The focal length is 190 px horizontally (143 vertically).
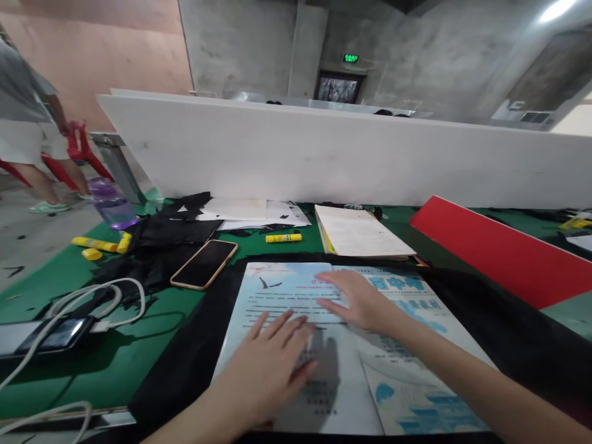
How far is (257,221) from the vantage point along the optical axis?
1.961ft

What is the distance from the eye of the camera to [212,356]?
10.73 inches

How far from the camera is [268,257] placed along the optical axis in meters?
0.458

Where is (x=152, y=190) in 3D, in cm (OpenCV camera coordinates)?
(-58.2, -16.8, 74.5)

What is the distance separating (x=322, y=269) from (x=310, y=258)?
45 mm

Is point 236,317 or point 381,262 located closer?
point 236,317

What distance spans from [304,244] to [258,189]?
336 mm

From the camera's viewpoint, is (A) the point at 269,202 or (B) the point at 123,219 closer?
(B) the point at 123,219

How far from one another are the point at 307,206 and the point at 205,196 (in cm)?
39.6

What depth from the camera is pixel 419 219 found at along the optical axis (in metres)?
0.686

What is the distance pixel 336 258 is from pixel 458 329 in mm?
259

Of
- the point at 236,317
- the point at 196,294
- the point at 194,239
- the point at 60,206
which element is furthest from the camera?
the point at 60,206

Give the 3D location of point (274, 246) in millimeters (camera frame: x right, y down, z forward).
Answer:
(-58, 87, 514)

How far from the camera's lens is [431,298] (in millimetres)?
405

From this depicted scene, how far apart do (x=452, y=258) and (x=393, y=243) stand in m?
0.186

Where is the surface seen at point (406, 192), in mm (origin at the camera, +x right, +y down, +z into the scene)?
(461, -162, 828)

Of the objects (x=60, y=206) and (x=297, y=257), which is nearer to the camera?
(x=297, y=257)

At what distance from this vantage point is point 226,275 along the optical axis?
0.409 metres

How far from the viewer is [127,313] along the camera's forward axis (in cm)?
31.0

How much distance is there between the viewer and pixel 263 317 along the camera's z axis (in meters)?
0.292

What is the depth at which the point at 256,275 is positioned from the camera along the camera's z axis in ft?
1.353

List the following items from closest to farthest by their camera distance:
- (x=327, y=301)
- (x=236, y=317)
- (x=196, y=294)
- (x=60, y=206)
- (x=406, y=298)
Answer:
1. (x=327, y=301)
2. (x=236, y=317)
3. (x=196, y=294)
4. (x=406, y=298)
5. (x=60, y=206)

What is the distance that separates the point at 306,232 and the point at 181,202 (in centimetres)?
47.1
